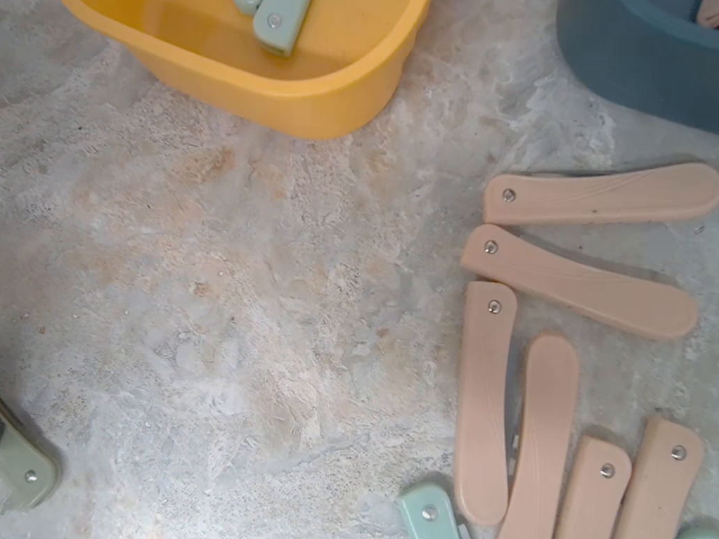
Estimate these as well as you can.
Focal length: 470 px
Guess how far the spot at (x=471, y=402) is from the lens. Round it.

21 cm.

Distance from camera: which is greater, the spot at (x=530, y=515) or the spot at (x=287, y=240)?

The spot at (x=287, y=240).

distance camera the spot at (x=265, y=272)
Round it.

24 cm.

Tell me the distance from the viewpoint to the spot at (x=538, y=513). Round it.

20 cm.

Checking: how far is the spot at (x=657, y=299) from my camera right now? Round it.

21 cm.

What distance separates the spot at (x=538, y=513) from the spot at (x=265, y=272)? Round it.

16 cm.

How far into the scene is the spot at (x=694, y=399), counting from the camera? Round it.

21 cm.

